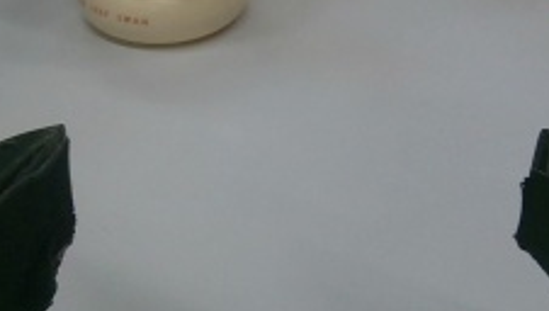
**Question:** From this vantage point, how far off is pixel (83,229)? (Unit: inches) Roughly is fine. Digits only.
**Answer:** 8

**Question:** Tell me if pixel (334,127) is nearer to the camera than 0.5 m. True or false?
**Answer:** True.

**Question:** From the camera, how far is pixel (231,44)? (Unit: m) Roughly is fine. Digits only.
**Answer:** 0.30

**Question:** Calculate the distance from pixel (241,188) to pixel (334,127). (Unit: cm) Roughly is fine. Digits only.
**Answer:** 6

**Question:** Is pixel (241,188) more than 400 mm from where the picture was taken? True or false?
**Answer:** False.

